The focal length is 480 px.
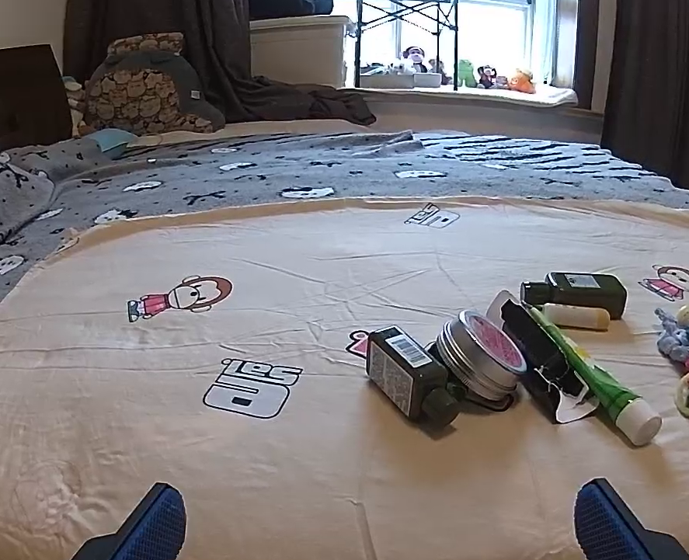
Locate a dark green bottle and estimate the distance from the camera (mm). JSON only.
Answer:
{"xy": [410, 375], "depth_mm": 299}

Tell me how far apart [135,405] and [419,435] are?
0.215 meters

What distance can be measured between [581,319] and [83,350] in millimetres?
472

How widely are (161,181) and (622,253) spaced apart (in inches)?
34.87

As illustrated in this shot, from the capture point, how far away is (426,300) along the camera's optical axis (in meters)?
0.460

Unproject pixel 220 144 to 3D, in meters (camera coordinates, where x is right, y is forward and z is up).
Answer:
(-0.363, 1.341, 0.405)

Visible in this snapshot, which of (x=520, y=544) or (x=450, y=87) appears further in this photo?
(x=450, y=87)

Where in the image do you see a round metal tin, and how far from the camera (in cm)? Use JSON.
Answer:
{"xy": [477, 352], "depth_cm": 31.2}

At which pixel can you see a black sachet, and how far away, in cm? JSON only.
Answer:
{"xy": [538, 356], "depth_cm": 32.8}

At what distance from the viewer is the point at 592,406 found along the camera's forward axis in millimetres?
302

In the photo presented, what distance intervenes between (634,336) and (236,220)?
558 millimetres

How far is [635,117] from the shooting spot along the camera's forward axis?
1.532m

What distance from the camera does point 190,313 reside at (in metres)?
0.467

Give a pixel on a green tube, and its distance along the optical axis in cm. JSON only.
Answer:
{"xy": [603, 386], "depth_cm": 29.3}

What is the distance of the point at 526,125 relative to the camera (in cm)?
174.9

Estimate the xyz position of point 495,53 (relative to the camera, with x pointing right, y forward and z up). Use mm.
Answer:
(770, 2288, 1249)

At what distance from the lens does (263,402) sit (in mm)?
333

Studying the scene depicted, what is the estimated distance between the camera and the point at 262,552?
22.6 centimetres

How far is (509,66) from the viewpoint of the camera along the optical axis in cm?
229.8

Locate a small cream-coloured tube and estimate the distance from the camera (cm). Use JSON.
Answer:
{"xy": [578, 314], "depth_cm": 40.4}

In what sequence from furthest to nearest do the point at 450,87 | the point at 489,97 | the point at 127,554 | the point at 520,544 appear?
the point at 450,87
the point at 489,97
the point at 520,544
the point at 127,554

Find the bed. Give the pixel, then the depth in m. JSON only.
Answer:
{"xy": [304, 535], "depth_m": 0.234}

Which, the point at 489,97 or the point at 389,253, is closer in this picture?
the point at 389,253
